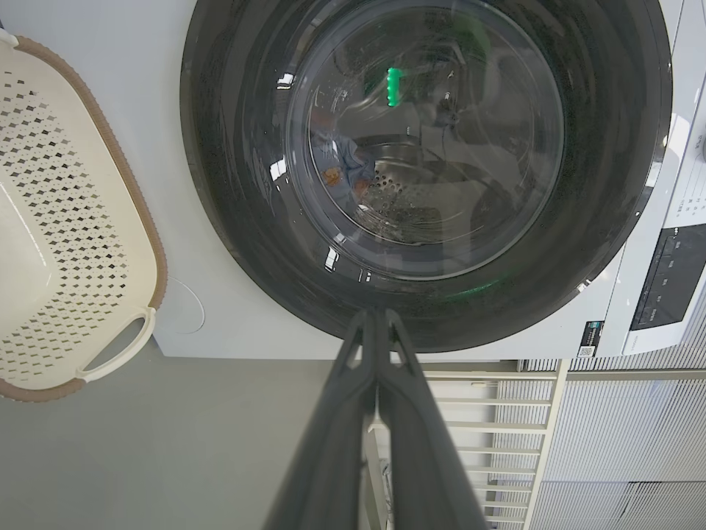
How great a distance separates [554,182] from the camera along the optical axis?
0.353 metres

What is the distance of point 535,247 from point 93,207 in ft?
1.649

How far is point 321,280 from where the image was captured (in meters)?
0.432

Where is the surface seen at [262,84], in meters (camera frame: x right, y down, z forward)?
(-0.087, -0.174, 0.348)

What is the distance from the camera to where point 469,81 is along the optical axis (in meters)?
0.347

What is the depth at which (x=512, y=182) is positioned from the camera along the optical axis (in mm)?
376

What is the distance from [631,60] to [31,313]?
2.147ft

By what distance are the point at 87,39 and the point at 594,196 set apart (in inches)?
21.06

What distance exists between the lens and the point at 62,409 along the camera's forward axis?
1.513 ft

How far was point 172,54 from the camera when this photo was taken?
0.360m

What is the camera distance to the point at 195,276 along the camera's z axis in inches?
19.91

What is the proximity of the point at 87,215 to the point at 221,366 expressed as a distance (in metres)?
0.461

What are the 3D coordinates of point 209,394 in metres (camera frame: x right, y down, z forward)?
(-0.292, 0.266, 0.761)

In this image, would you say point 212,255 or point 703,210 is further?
point 212,255

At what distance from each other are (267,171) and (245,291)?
0.186 meters

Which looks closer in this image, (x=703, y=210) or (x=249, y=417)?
(x=703, y=210)

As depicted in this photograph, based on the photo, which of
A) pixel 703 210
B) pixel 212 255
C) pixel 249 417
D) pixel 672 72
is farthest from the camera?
pixel 249 417

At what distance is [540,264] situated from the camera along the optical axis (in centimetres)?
37.6

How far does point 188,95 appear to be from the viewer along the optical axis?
0.347 m

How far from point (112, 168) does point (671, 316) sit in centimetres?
67.2

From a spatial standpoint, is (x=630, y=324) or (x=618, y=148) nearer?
(x=618, y=148)

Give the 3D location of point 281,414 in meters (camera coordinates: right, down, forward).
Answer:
(-0.210, 0.442, 1.083)

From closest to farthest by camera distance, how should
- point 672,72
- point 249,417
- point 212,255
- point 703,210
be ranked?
point 672,72, point 703,210, point 212,255, point 249,417
